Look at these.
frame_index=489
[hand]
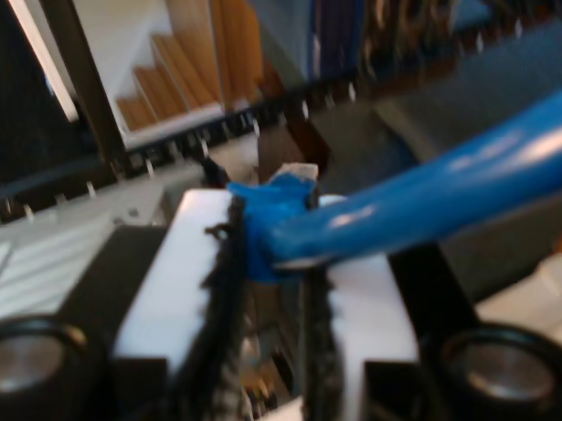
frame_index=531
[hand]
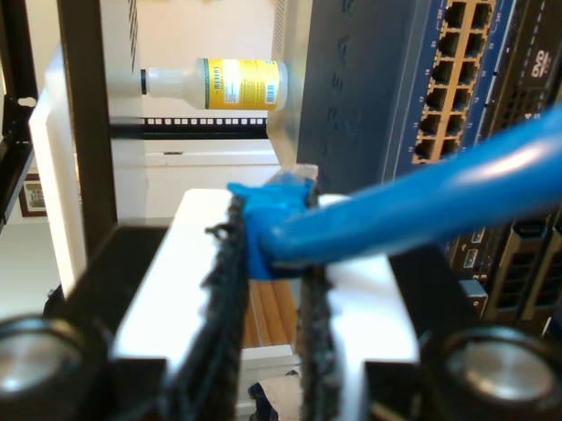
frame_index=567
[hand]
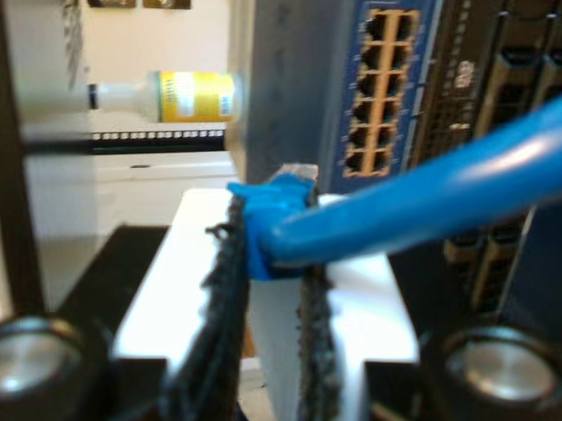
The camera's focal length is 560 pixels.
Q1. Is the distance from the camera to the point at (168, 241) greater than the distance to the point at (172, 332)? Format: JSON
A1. {"estimate": true}

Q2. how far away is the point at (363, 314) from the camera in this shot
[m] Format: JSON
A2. {"estimate_m": 0.07}

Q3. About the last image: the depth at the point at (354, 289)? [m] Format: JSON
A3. {"estimate_m": 0.08}

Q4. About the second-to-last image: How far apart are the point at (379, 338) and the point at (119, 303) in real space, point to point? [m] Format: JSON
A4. {"estimate_m": 0.03}

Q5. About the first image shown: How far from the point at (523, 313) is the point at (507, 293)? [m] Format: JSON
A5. {"estimate_m": 0.08}

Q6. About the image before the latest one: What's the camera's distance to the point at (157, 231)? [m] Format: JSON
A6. {"estimate_m": 0.09}

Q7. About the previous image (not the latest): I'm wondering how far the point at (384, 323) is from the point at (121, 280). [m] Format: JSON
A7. {"estimate_m": 0.04}

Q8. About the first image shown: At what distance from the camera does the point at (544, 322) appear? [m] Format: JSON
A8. {"estimate_m": 1.71}

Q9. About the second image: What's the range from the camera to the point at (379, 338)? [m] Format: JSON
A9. {"estimate_m": 0.07}

